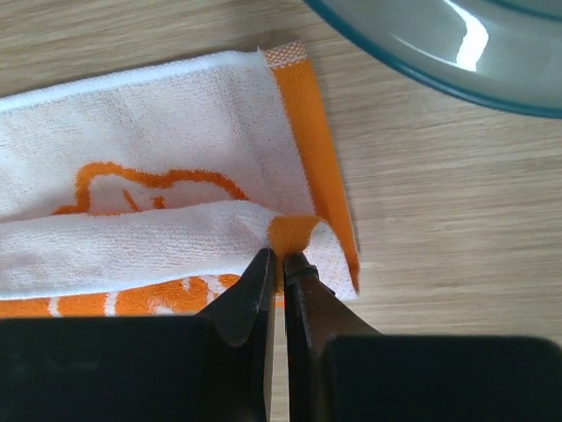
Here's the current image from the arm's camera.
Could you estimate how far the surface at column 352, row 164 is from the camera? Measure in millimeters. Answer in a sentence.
The surface at column 352, row 164 sits 172 millimeters from the camera.

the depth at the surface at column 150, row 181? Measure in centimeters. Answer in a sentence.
The surface at column 150, row 181 lies at roughly 18.6 centimeters from the camera.

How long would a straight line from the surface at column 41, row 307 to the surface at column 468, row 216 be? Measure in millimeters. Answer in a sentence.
In the real scene, the surface at column 41, row 307 and the surface at column 468, row 216 are separated by 222 millimeters, point to point.

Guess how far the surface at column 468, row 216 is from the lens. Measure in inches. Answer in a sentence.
The camera sees the surface at column 468, row 216 at a depth of 7.2 inches.

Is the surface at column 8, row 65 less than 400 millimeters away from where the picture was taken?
yes

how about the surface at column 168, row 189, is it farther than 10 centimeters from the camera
yes

